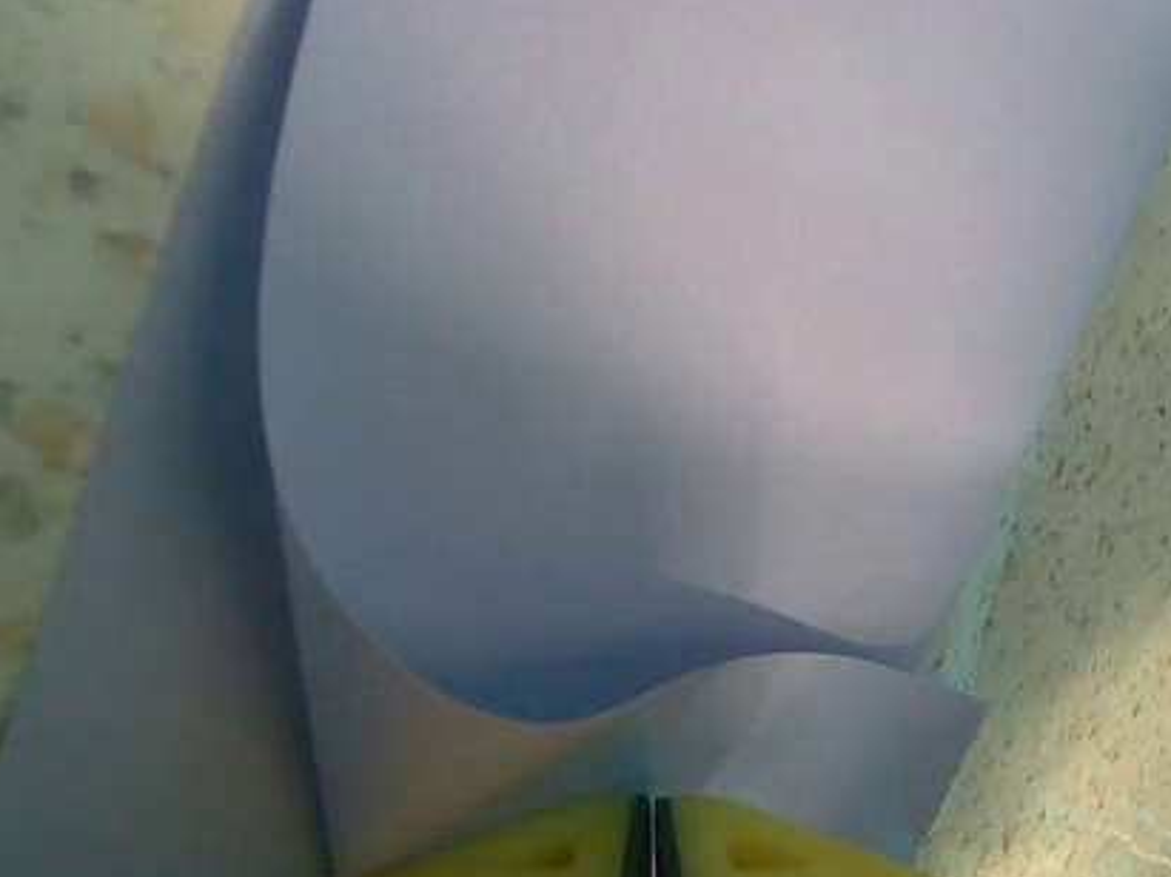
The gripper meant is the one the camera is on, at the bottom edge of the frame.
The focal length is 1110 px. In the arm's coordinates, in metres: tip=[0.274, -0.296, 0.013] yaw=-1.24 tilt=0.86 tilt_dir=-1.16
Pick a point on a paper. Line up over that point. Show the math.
Paper: at (733, 103)
Spot straight below the gripper: (608, 822)
Gap right in the image ≈ 0.014 m
Gap up in the image ≈ 0.059 m
Image right, in the arm's axes = (cos(yaw), sin(yaw)) = (cos(-1.24), sin(-1.24)) = (0.325, -0.946)
Image up, in the arm's axes = (-sin(yaw), cos(yaw)) = (0.946, 0.325)
Move = gap right × image right + gap up × image up = 0.014 × (0.325, -0.946) + 0.059 × (0.946, 0.325) = (0.060, 0.006) m
Target = tip + move = (0.274, -0.296) + (0.060, 0.006) = (0.334, -0.290) m
Length of the move = √(0.060² + 0.006²) = 0.060 m
Lined up before the move (within 0.02 m)? 0.060 ≥ 0.02, so no
